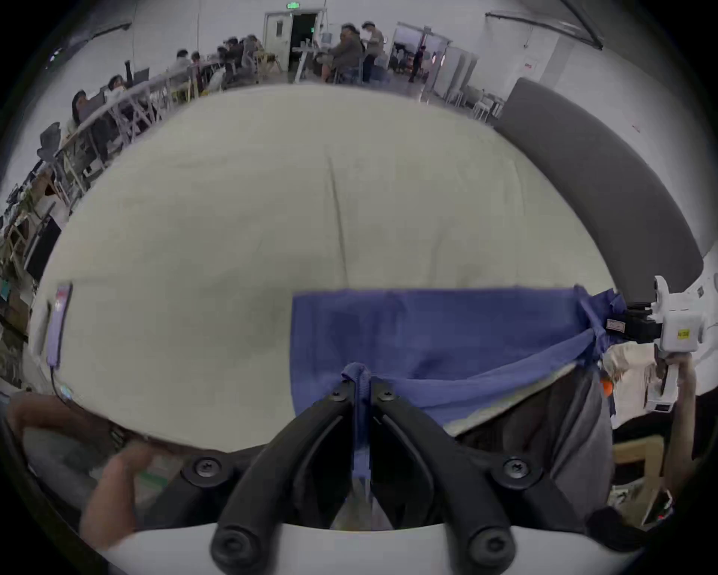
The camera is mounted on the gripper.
Q1. Distance between point <195, 321> and point <197, 273> please
Use centimetres. Round it. Just the number.
A1. 6

Q2. How far is point <250, 408> from where the picture was taken? Use centimetres. Round it. Just the number.
A2. 16

Q3. Compared with point <445, 346>, is point <262, 181> farther from the camera?
A3. Yes.

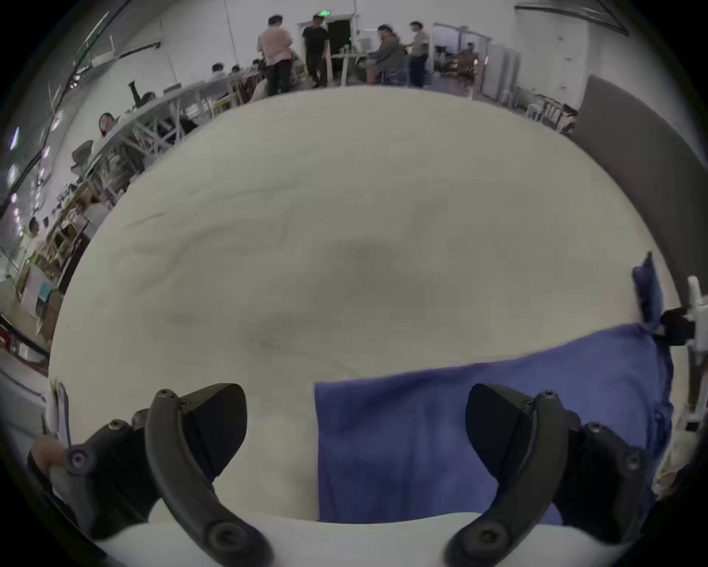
Q4. Distance between point <274, 306> and point <407, 337> please
Use centimetres. Round it. Just the number.
A4. 11

Q5. How far is point <500, 192> from where the picture was taken? Use centimetres. Round it. Just the number.
A5. 20

Q6. Compared with point <445, 225>, is point <514, 139> farther from the camera?
A6. Yes.

